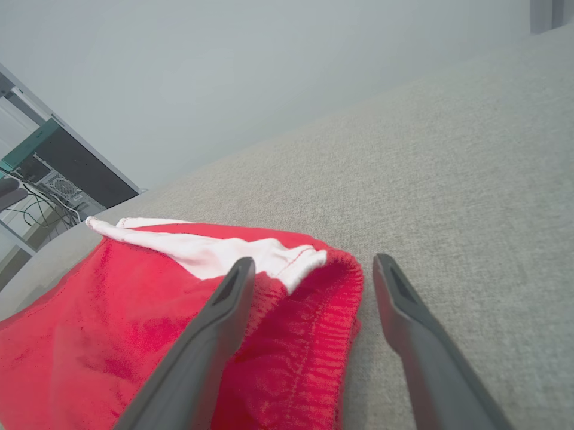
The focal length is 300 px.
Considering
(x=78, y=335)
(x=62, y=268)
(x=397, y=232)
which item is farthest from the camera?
(x=62, y=268)

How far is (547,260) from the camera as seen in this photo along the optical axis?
99 millimetres

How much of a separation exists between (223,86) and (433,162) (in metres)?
0.559

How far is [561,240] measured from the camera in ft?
0.332

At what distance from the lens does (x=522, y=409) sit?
75 mm

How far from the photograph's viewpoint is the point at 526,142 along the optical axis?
14.3 cm

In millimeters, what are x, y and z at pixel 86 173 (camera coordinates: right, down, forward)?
(-974, -199, 1522)

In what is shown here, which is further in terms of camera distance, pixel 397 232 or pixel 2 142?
pixel 2 142

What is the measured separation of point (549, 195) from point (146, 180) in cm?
93.2

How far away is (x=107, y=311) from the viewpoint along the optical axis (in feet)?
0.655

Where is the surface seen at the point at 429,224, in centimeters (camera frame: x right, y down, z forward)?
(6.8, 0.5, 13.6)

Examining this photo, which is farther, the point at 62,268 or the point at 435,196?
the point at 62,268

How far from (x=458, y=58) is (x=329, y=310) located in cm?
56.2

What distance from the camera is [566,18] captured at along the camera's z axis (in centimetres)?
42.2

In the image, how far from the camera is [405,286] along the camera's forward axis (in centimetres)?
8.5

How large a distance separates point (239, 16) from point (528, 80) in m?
0.495

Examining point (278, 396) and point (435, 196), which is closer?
point (278, 396)

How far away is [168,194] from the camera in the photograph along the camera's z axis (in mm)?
362

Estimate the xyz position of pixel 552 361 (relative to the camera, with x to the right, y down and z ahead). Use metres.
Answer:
(0.082, 0.045, 0.079)

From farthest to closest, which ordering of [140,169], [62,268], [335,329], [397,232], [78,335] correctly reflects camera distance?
[140,169] > [62,268] > [78,335] > [397,232] > [335,329]

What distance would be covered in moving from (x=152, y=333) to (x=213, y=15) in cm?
56.4

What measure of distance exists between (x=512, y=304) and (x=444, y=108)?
152mm

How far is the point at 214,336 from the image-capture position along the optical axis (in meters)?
0.074
